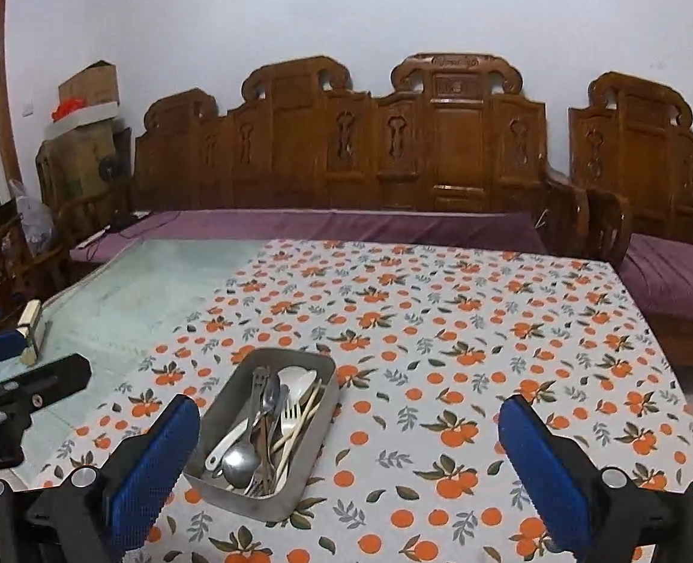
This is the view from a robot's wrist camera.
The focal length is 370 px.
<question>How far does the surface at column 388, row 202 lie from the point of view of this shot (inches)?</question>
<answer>approx. 58.1 inches</answer>
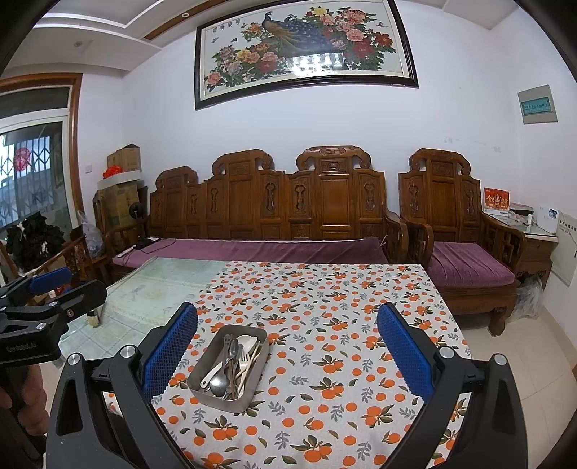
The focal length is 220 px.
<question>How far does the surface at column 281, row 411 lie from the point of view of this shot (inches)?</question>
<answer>approx. 13.0 inches</answer>
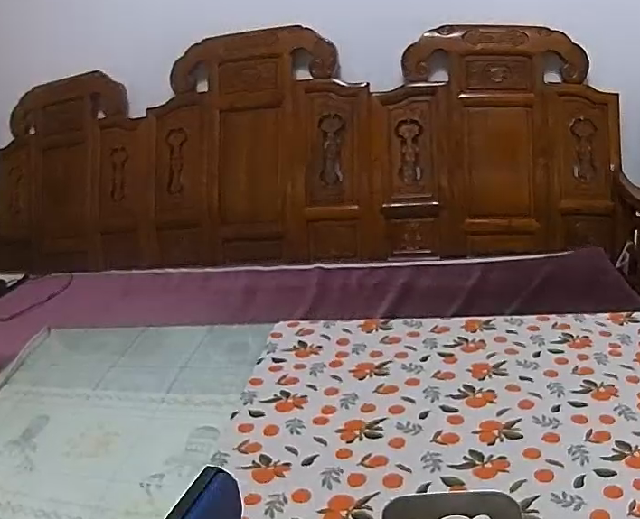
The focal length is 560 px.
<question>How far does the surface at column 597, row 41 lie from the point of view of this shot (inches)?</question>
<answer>approx. 54.0 inches</answer>
